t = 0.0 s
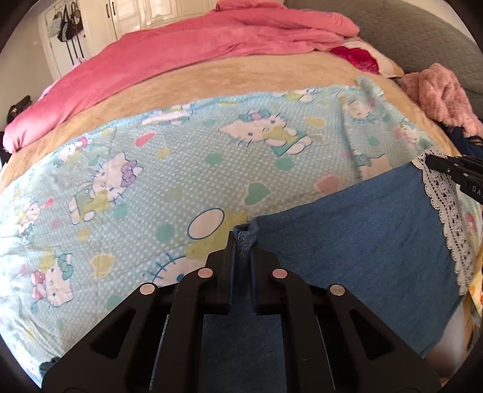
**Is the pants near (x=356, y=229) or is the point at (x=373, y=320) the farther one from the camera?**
pants near (x=356, y=229)

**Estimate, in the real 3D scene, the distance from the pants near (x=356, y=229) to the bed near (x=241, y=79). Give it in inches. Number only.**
15.2

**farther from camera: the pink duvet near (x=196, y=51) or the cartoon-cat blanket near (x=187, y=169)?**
pink duvet

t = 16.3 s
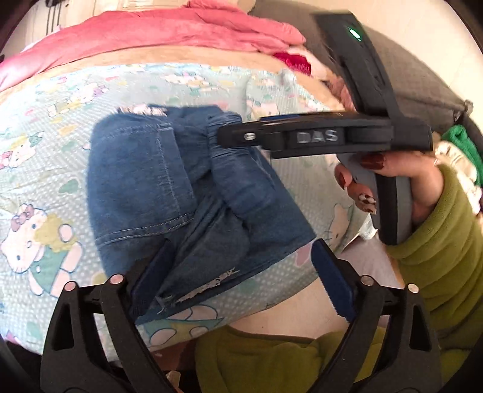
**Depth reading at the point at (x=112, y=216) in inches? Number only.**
4.3

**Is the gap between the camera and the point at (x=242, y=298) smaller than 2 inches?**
No.

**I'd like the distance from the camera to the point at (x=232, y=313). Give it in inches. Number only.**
5.7

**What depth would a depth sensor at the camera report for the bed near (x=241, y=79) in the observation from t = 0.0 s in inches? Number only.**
14.5

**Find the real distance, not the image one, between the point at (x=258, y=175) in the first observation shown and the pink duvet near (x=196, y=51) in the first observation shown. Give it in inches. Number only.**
20.7

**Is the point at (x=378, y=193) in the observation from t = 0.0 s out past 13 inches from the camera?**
No.

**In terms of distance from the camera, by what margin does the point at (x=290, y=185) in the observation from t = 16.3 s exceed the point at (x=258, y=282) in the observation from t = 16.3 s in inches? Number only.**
2.8

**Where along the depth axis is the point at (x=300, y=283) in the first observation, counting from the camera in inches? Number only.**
2.6

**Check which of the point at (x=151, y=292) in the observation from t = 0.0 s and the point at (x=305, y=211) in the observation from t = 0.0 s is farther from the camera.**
point at (x=305, y=211) in the observation from t = 0.0 s

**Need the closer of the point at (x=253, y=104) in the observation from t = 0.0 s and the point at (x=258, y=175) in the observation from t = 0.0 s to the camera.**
point at (x=258, y=175) in the observation from t = 0.0 s

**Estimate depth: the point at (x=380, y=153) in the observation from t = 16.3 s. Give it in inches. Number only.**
3.7

